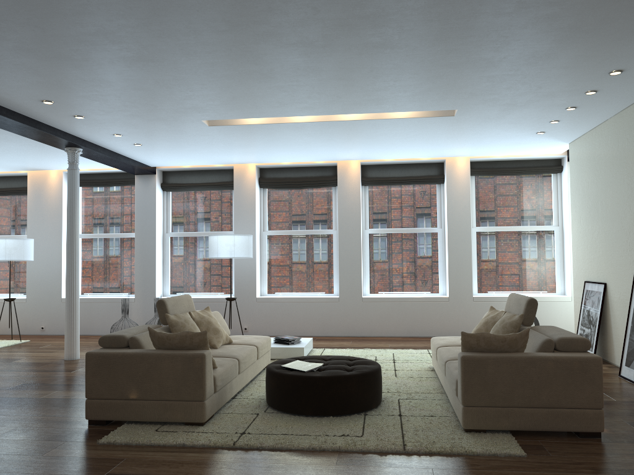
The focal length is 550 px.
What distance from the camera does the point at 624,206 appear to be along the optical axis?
20.7ft

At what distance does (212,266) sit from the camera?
1004 cm

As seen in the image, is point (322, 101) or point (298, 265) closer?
point (322, 101)

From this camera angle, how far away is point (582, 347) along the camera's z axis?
416cm

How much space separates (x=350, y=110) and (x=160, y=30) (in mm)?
2666

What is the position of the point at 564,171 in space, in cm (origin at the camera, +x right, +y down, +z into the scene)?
(415, -111, 921)

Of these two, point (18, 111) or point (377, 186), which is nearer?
point (18, 111)

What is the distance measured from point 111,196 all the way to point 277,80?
635 cm

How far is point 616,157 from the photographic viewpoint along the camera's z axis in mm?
6504

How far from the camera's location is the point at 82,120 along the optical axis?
6.52m

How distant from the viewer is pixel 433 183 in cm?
957

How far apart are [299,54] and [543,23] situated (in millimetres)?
1861

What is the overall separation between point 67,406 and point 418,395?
3.23 metres

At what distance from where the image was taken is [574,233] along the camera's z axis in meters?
7.97

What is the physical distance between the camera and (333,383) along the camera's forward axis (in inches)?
177

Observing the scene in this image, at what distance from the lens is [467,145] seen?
814 centimetres

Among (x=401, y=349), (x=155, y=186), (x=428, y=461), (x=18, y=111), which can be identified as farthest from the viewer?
(x=155, y=186)

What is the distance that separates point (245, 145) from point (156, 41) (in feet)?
12.5

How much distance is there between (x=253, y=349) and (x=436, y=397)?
78.2 inches

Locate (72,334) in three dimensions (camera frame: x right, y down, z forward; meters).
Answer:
(-3.31, 1.32, 7.42)

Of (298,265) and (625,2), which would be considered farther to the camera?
(298,265)

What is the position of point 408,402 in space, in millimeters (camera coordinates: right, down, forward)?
(822, 1486, 4944)

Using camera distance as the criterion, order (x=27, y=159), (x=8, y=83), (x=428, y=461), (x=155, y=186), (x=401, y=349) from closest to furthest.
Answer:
1. (x=428, y=461)
2. (x=8, y=83)
3. (x=401, y=349)
4. (x=27, y=159)
5. (x=155, y=186)
